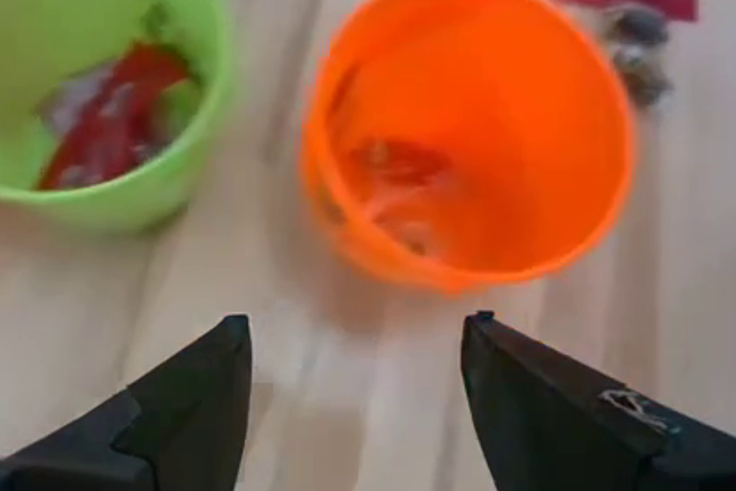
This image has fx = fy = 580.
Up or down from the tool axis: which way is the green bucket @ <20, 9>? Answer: It's up in the gripper's frame.
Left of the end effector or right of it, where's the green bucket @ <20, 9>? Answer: Hmm, left.
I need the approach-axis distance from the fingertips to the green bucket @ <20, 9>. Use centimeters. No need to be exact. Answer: Still 23 cm.
